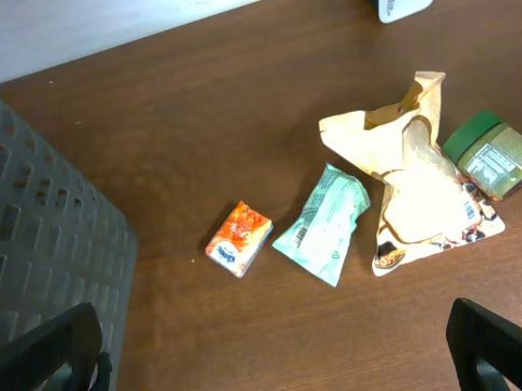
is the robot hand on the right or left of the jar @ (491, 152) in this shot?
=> left
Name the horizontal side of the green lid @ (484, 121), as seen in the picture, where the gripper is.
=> left
